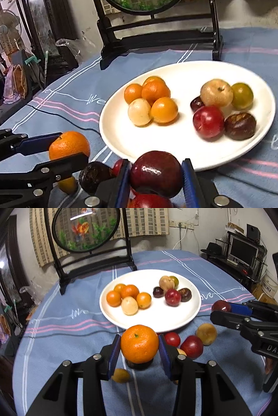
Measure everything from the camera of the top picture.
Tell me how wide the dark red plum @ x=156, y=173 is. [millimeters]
30
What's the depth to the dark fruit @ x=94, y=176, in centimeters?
21.4
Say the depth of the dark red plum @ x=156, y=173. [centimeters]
10.2
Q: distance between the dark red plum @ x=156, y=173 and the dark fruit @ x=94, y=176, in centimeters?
14.1
